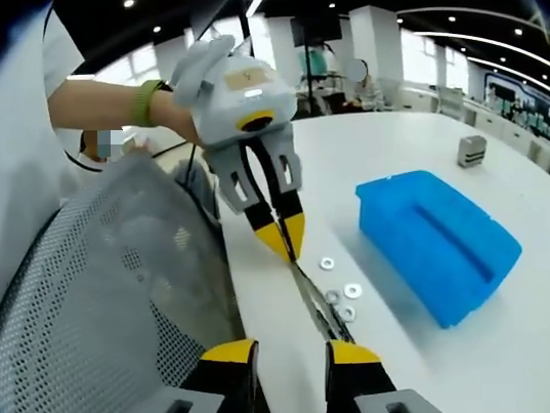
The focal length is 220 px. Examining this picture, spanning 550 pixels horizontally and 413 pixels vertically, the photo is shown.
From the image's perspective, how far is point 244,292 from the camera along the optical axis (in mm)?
193

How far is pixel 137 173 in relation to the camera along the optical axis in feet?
0.678

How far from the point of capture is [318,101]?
2.156 m

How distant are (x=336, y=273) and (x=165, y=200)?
203mm

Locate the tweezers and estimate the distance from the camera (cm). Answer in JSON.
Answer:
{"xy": [320, 298], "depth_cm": 17.4}

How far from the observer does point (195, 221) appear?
25.5 centimetres

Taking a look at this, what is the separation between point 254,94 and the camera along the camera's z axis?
121 millimetres

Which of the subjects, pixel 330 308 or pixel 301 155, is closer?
pixel 330 308

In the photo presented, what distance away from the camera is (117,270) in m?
0.133

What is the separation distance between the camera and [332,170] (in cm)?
37.1

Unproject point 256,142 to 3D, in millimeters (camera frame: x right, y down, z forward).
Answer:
(-17, -57, 187)

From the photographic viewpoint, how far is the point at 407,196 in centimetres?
23.9

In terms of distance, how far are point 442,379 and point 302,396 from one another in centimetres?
11.2

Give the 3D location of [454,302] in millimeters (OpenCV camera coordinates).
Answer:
(130, 65, 105)

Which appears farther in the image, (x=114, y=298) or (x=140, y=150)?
(x=140, y=150)

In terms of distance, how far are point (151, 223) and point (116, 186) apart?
0.055 metres

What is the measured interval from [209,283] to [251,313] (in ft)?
0.201

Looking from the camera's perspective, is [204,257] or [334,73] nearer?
[204,257]
